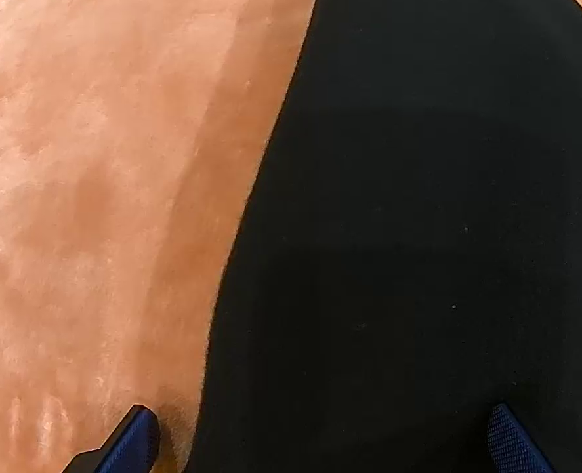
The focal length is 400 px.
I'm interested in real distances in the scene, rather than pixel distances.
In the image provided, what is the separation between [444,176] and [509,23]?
0.320ft

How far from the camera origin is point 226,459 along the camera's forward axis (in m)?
0.099

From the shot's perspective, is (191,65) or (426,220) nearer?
(426,220)

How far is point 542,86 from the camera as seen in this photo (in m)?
0.138

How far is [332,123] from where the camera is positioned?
124 mm

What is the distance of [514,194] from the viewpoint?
0.402 feet

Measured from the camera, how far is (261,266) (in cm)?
11.2

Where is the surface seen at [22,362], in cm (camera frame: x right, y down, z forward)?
(-9.7, 4.0, 11.6)

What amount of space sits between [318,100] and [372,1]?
5.7cm

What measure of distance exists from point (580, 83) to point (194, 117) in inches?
6.66

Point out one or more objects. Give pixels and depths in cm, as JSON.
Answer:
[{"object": "orange blanket", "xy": [25, 182], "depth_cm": 13.5}, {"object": "black pants", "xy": [485, 222], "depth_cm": 11.9}]

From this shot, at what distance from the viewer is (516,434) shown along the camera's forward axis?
0.085 meters

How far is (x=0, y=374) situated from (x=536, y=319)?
188 mm

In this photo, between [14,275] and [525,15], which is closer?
[14,275]

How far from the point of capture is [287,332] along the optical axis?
0.352 feet

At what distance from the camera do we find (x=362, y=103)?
0.127 metres

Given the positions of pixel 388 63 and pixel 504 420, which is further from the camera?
pixel 388 63

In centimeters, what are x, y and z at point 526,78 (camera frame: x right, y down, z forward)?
(9.4, -6.9, 13.8)
